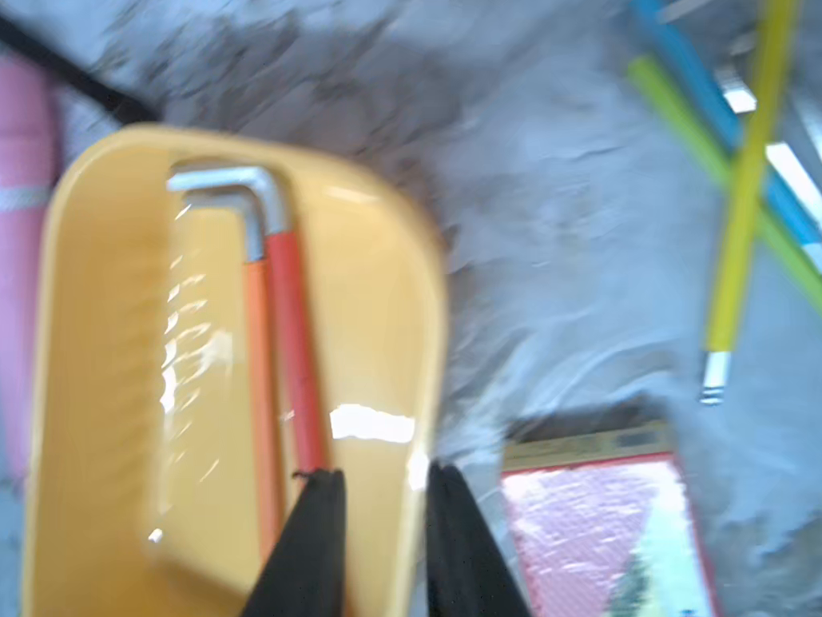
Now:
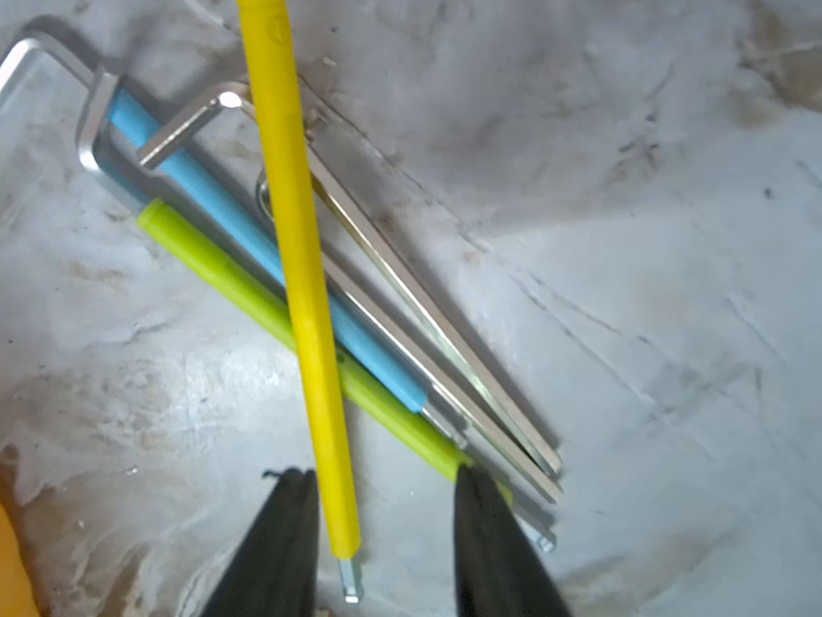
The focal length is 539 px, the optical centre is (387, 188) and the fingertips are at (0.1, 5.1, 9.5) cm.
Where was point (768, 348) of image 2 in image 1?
out of view
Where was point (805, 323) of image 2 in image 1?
out of view
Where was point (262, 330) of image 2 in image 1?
[697, 163]
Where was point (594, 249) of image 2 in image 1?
out of view
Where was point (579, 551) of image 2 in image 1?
out of view
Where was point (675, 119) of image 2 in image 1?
out of view
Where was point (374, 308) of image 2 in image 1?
[788, 161]
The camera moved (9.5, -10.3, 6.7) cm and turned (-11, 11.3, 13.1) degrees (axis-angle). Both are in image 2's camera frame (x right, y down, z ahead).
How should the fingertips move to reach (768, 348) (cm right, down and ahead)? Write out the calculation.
Same point in image 1: out of view, so can't triangulate
Depth ≈ 13.5 cm
Right of the camera ≈ 9.6 cm
Down from the camera ≈ 3.8 cm
Offset = (right, down, depth) − fingertips = (9.6, 3.8, 13.5) − (0.1, 5.1, 9.5) = (9.5, -1.3, 4.0) cm
Would closing now pinch that exact spot? no
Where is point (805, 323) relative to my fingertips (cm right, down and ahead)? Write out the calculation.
Same point in image 1: out of view, so can't triangulate
Depth ≈ 13.2 cm
Right of the camera ≈ 10.3 cm
Down from the camera ≈ 3.1 cm
Offset = (right, down, depth) − fingertips = (10.3, 3.1, 13.2) − (0.1, 5.1, 9.5) = (10.2, -2.0, 3.7) cm
Would closing now pinch that exact spot? no
